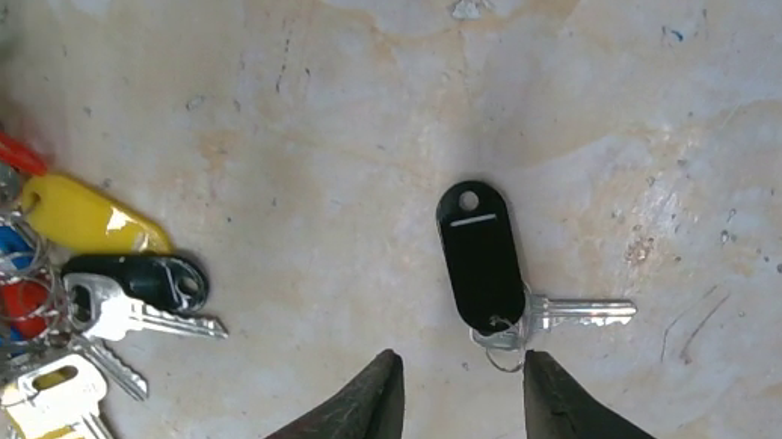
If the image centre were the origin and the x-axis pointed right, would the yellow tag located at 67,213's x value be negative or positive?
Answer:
negative
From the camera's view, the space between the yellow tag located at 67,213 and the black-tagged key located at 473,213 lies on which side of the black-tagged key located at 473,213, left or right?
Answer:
left
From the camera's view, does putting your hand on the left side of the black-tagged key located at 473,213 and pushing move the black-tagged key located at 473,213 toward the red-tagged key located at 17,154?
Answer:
no
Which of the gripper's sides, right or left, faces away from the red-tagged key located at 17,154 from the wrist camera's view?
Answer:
right
